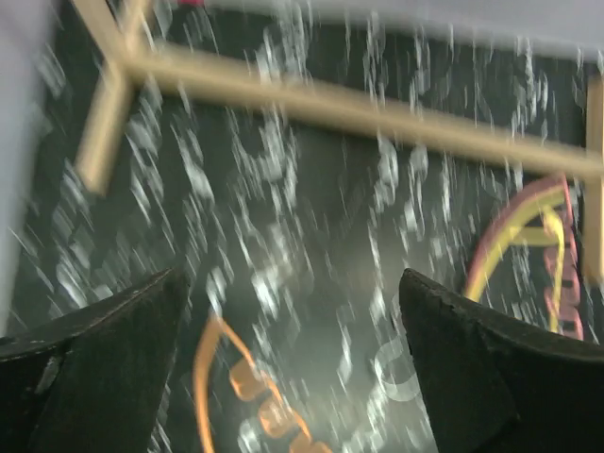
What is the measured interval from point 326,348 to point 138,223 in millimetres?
242

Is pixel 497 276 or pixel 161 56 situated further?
pixel 497 276

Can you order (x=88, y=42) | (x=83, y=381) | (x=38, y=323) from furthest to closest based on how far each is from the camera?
(x=88, y=42) > (x=38, y=323) > (x=83, y=381)

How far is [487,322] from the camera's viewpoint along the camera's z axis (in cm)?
8.8

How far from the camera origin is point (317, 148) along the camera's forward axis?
43.5 centimetres

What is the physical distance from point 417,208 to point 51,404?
42.3 cm

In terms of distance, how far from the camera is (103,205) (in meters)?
0.39

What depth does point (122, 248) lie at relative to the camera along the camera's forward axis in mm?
385

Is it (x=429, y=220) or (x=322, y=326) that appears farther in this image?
(x=429, y=220)

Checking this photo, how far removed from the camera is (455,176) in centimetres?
45.5

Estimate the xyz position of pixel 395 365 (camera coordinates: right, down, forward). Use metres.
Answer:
(0.111, 0.151, 0.407)

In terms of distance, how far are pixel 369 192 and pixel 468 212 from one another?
127mm

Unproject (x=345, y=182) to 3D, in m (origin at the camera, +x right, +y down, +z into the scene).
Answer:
(0.059, -0.054, 0.433)

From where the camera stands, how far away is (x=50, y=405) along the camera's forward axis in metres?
0.07

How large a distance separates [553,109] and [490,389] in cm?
55.1

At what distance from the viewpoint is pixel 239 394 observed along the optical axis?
1.244 ft

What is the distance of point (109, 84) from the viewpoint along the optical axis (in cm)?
38.9

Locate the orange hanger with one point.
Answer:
(251, 387)
